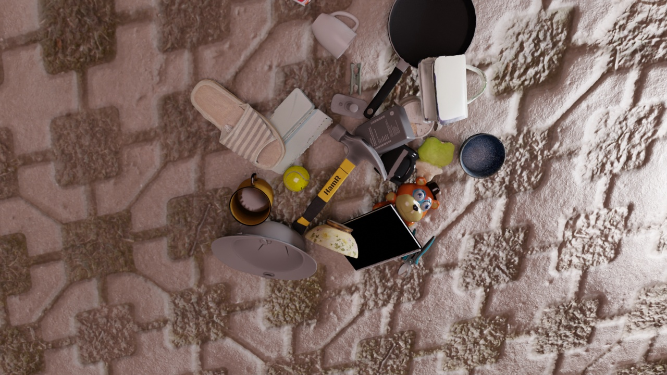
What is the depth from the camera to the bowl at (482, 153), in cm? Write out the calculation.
Opposite edges: (458, 155), (505, 155)
Real size across the view ~ 11.7 cm
Size in pixels = 505 - 458 = 47 px
Focal length ~ 480 px
Depth = focal length * real size / size in pixels = 480 * 11.7 / 47 = 119.5 cm
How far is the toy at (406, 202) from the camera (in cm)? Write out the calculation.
Opposite edges: (373, 210), (421, 176)
Real size across the view ~ 14.9 cm
Size in pixels = sqrt((421 - 373)**2 + (210 - 176)**2) = 59 px
Depth = focal length * real size / size in pixels = 480 * 14.9 / 59 = 121.2 cm
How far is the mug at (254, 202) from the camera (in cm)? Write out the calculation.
Opposite edges: (268, 183), (237, 221)
Real size across the view ~ 12.3 cm
Size in pixels = sqrt((268 - 237)**2 + (221 - 183)**2) = 49 px
Depth = focal length * real size / size in pixels = 480 * 12.3 / 49 = 120.5 cm
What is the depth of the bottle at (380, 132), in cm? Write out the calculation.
Opposite edges: (354, 135), (404, 109)
Real size across the view ~ 13.7 cm
Size in pixels = sqrt((404 - 354)**2 + (135 - 109)**2) = 56 px
Depth = focal length * real size / size in pixels = 480 * 13.7 / 56 = 117.4 cm
